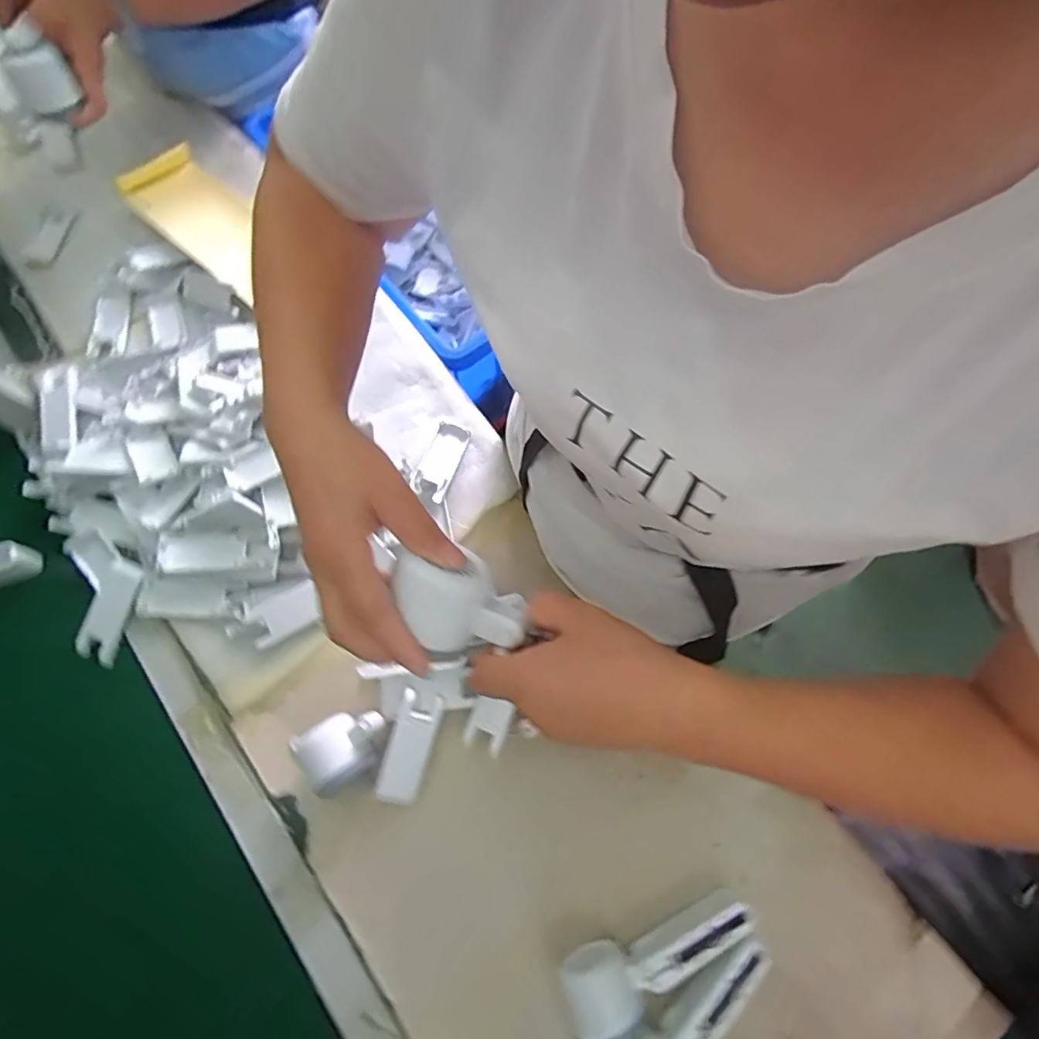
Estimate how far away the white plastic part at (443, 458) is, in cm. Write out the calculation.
Endpoints: (455, 425), (422, 499)
Physical span ≈ 9.3 cm
Span in the image = √((455 - 422)² + (499 - 425)²) = 81 px
Focal length ≈ 540 px
Depth = focal length · physical span / span in the image = 540 · 9.3 / 81 = 62.0 cm
